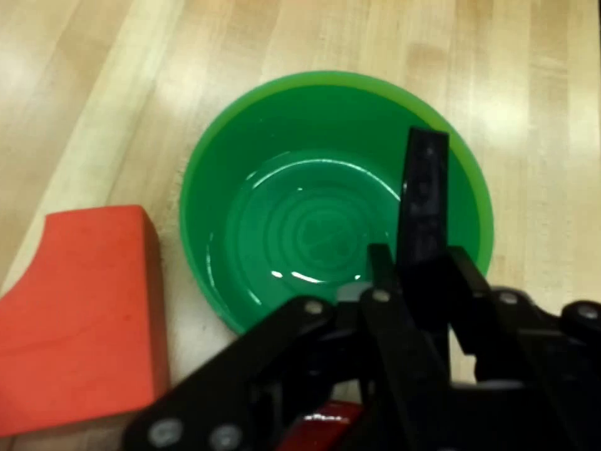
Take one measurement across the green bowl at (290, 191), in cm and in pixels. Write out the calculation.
Real size ~ 11.9 cm
Edge pixels: (180, 225), (470, 153)
Apparent size = sqrt((470 - 180)**2 + (225 - 153)**2) = 299 px
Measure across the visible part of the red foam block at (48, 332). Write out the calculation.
Real size ~ 6.1 cm
Edge pixels: (37, 252), (61, 424)
Apparent size = sqrt((61 - 37)**2 + (424 - 252)**2) = 174 px
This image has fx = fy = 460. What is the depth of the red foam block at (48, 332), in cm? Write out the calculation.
Depth = focal length * real size / apparent size = 460 * 6.1 / 174 = 16.1 cm
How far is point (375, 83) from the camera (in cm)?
19.8
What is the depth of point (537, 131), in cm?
27.3
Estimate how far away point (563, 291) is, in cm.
24.1
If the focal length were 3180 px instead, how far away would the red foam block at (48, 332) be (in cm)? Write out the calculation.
Depth = focal length * real size / apparent size = 3180 * 6.1 / 174 = 111.5 cm
